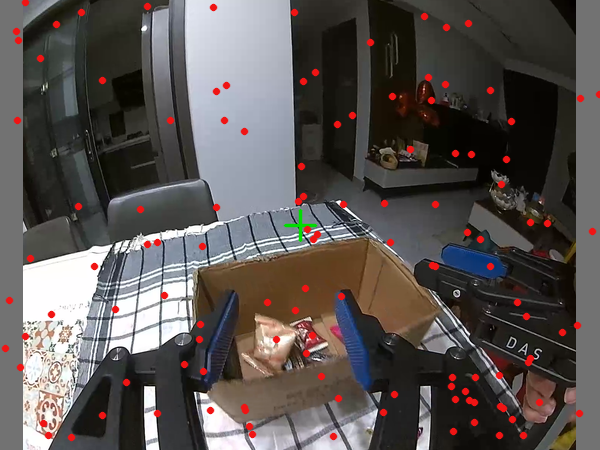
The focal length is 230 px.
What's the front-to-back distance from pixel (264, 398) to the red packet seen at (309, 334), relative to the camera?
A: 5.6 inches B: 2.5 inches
A
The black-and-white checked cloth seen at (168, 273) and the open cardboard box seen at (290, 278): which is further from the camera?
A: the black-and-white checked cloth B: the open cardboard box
A
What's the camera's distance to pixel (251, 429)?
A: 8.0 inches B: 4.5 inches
A
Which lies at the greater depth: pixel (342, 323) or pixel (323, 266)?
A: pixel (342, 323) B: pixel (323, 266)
B
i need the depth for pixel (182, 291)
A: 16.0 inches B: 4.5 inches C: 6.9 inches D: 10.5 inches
A
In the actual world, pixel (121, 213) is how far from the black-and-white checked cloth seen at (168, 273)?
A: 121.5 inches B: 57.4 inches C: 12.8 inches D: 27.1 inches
C
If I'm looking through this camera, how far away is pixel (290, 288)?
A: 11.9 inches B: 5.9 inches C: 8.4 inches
A
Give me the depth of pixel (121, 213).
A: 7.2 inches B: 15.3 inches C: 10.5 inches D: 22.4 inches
D
